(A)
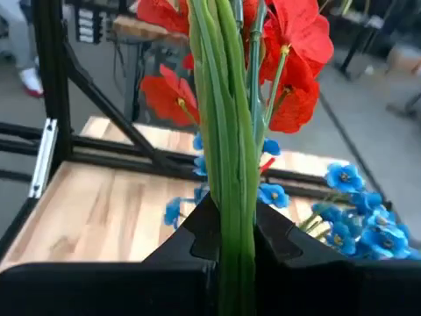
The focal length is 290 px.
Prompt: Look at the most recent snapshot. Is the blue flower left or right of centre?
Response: right

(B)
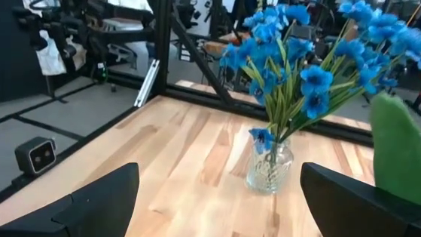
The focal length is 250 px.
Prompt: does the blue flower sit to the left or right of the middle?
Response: right

